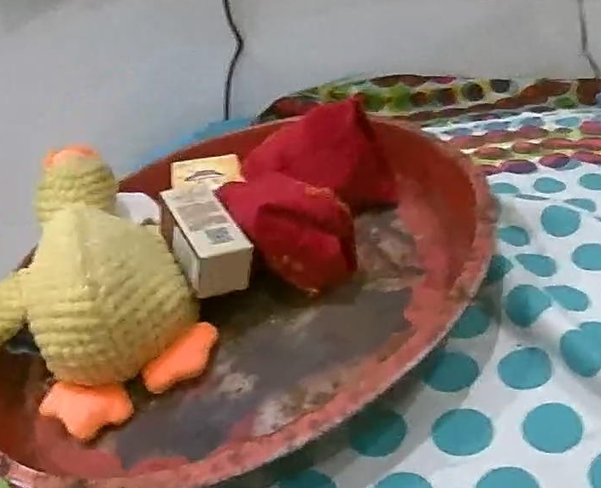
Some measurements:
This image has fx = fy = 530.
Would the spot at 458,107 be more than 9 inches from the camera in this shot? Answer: Yes
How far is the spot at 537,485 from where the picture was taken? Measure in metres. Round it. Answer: 0.16 metres
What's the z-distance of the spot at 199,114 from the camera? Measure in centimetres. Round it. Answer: 58 centimetres
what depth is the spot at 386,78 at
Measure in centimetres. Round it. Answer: 53 centimetres
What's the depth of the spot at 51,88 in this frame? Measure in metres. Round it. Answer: 0.56 metres
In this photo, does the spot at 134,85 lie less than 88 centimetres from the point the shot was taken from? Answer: Yes
